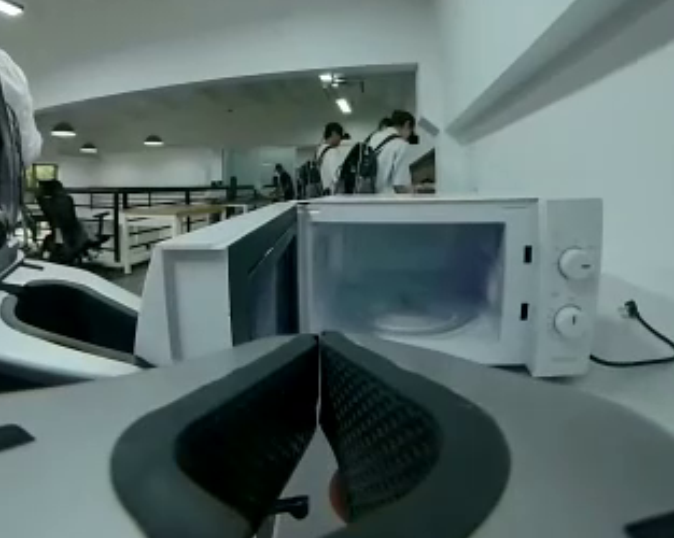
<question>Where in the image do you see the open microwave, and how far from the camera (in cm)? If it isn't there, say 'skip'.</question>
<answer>(448, 276), 56 centimeters</answer>
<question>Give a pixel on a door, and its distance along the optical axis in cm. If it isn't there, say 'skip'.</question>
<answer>(201, 287), 14 centimeters</answer>
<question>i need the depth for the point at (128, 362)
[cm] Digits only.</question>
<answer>14</answer>
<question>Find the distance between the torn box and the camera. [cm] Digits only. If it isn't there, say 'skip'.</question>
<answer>skip</answer>
